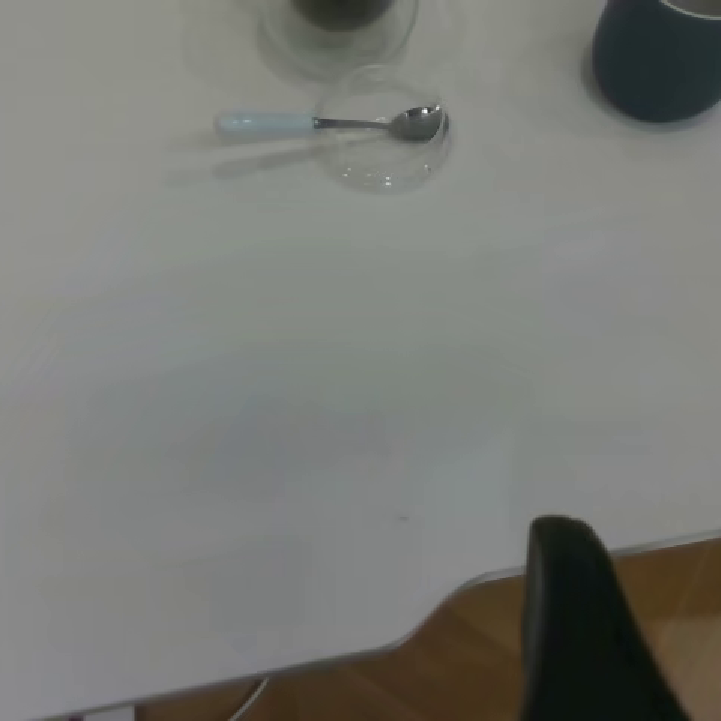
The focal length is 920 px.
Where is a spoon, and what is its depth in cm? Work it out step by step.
Location: (418, 123)
Edges: (217, 130), (442, 123)
Apparent size = √((442 - 217)² + (130 - 123)²) = 225 px
Actual size ≈ 14.3 cm
Depth = focal length · actual size / apparent size = 920 · 14.3 / 225 = 58.5 cm
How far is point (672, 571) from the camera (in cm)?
143.2
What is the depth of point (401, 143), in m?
0.587
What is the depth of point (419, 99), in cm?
60.1
